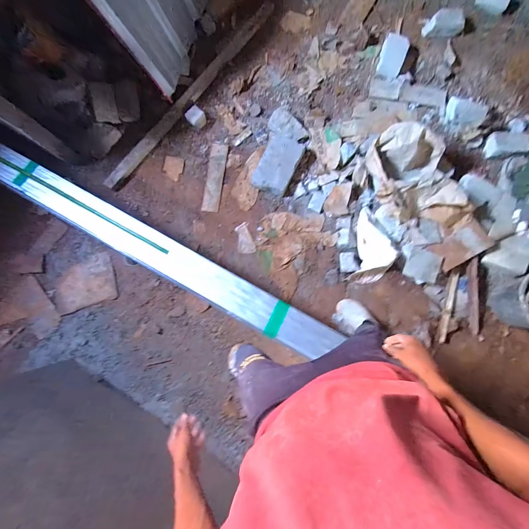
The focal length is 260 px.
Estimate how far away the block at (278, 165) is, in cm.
142.6
